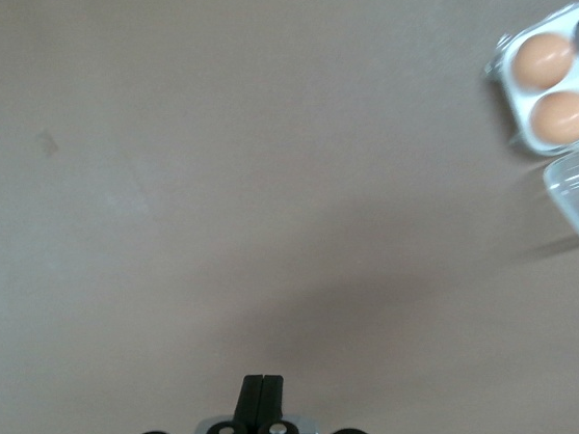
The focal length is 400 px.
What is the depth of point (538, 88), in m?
0.316
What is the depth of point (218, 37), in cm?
40.0
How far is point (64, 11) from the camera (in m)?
0.431
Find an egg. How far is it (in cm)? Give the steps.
Location: (543, 60)
Endpoints: (544, 33), (544, 88)
Apparent span = 88 - 33 = 55 px
Real span: about 3.9 cm
Depth = focal length * real span / apparent span = 400 * 3.9 / 55 = 28.4 cm
